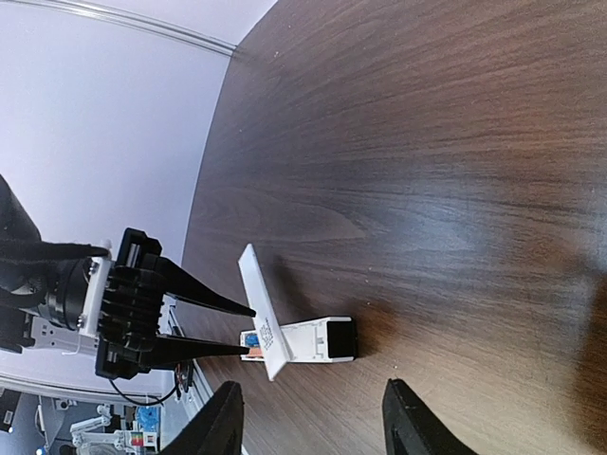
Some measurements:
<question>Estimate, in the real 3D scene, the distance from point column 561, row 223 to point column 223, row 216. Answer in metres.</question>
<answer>0.462 m</answer>
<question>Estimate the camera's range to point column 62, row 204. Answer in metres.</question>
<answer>0.629 m</answer>
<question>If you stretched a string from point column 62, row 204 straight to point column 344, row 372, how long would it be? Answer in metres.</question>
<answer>0.773 m</answer>
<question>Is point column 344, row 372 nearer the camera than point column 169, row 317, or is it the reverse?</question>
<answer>point column 344, row 372</answer>
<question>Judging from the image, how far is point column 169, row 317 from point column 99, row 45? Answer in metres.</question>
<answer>0.762 m</answer>
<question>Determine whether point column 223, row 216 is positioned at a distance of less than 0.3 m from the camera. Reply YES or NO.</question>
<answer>NO</answer>
